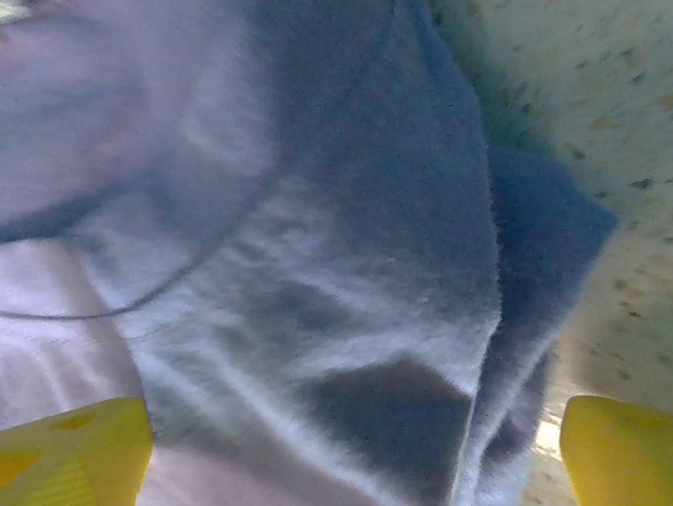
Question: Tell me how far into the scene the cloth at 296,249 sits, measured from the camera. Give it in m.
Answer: About 0.089 m

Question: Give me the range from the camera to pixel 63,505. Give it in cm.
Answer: About 7.0 cm

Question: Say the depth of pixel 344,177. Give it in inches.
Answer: About 3.4 in

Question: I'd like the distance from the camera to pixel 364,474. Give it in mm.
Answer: About 91 mm

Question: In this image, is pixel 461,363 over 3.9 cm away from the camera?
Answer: Yes

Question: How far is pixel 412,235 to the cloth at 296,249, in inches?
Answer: About 0.8 in

